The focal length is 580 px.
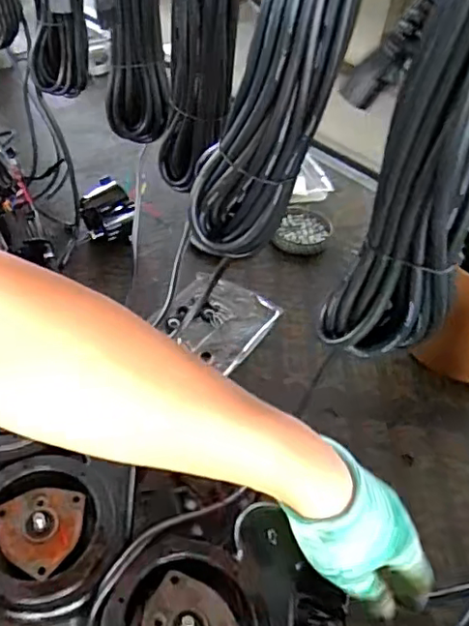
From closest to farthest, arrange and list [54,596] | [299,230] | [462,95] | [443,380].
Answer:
[462,95] < [54,596] < [443,380] < [299,230]

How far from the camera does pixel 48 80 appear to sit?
0.626 m

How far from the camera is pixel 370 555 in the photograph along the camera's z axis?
416mm

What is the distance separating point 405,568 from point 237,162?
1.003ft

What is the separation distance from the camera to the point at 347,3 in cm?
32.6

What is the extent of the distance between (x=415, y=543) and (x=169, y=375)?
0.726 feet

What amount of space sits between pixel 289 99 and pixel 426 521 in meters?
0.517

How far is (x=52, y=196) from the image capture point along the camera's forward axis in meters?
0.980

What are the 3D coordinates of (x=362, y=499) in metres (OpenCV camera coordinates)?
(0.079, 0.118, 0.406)

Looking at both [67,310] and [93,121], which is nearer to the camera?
[67,310]

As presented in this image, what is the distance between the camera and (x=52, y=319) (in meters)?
0.321

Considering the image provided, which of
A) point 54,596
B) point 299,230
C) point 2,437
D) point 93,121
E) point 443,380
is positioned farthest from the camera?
point 93,121

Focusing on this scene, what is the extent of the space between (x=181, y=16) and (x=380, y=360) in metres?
0.556

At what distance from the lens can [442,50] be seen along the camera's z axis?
28.6 cm

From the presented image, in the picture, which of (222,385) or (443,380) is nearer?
(222,385)

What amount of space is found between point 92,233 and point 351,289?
24.04 inches

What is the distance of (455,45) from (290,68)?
9.4 cm

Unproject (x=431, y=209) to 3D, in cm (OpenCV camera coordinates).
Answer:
(10.7, -5.9, 33.8)

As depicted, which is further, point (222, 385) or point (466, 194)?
point (222, 385)

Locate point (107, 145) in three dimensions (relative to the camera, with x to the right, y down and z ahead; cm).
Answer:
(-27.4, -36.0, 119.5)

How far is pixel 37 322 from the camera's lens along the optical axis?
1.038 ft

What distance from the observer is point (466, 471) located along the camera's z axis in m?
0.729

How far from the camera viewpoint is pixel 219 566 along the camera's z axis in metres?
0.437
